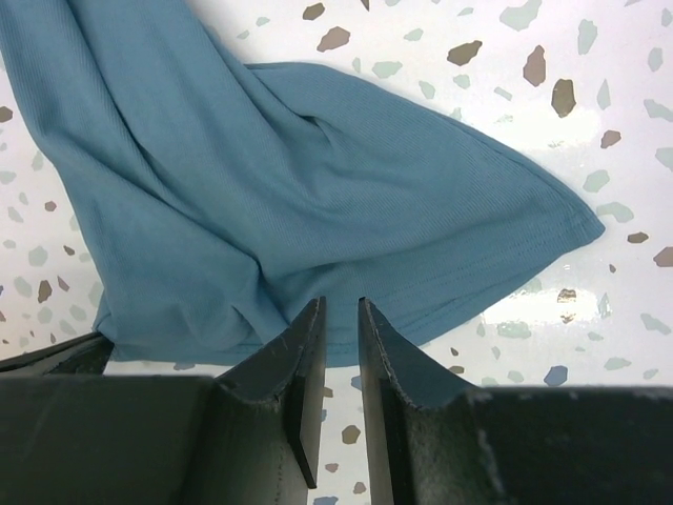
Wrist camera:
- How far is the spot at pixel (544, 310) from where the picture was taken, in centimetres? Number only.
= 24.9
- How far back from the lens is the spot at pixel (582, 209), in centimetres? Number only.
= 22.6
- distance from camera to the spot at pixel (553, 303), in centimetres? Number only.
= 24.7
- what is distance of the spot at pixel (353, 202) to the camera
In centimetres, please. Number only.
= 24.3
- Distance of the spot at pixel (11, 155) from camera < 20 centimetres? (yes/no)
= no
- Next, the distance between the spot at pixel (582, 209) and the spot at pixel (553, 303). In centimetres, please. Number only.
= 5.8
